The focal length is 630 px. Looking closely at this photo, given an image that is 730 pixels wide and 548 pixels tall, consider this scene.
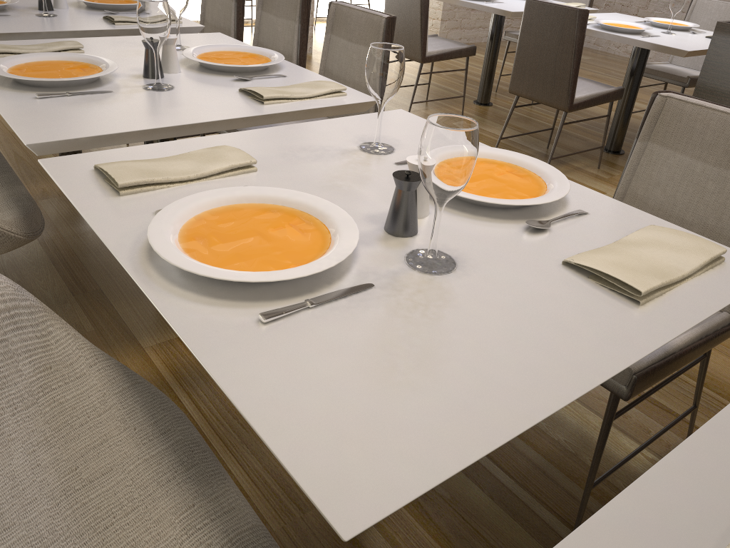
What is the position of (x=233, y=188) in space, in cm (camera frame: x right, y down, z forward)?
(-23, -10, 110)

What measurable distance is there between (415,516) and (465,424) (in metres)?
0.91

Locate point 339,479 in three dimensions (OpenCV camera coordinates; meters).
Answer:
(-0.02, 0.22, 0.61)

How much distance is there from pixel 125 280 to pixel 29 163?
127cm

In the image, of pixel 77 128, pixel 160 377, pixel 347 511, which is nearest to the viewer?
pixel 347 511

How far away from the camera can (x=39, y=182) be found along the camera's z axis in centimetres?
292

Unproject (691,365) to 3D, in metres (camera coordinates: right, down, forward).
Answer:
(0.80, 0.29, 1.55)

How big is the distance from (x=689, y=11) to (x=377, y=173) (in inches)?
158

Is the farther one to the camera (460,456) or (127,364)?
(127,364)

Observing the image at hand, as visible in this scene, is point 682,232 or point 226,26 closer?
point 682,232

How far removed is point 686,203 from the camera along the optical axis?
1.55m

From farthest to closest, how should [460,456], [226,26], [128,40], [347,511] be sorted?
[226,26] → [128,40] → [460,456] → [347,511]

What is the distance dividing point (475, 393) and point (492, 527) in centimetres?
90

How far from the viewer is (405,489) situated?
0.60 m

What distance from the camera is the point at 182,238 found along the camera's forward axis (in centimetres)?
96

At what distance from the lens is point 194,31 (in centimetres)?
258

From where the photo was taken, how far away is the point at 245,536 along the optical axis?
82 cm

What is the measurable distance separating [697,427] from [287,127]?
4.75 ft

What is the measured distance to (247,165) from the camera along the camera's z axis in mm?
1269

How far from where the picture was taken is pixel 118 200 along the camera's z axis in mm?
1098

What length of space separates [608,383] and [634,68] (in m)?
3.07

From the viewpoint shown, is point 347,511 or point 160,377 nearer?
point 347,511

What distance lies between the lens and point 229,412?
1.73 metres
